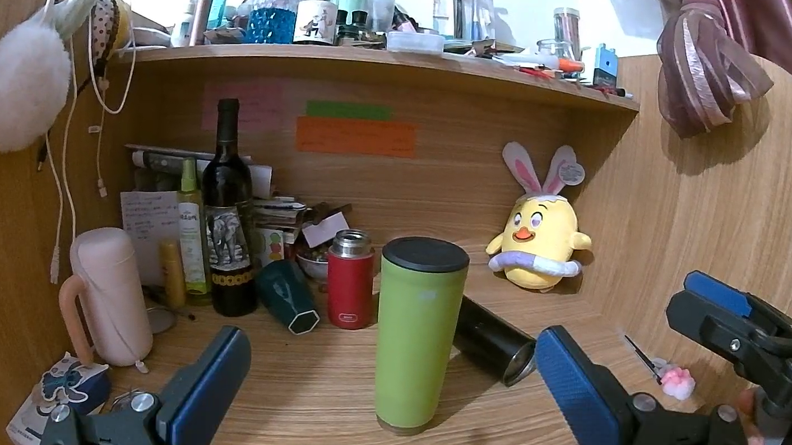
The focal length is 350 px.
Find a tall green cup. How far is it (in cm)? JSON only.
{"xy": [416, 337], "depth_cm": 24.6}
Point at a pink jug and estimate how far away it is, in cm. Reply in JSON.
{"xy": [109, 297], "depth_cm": 26.3}
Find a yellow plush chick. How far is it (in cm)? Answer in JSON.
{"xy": [542, 241], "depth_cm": 55.6}
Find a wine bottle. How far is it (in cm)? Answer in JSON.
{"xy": [228, 217], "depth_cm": 40.0}
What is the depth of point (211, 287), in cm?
43.8
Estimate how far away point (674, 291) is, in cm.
36.8
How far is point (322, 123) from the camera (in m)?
0.573
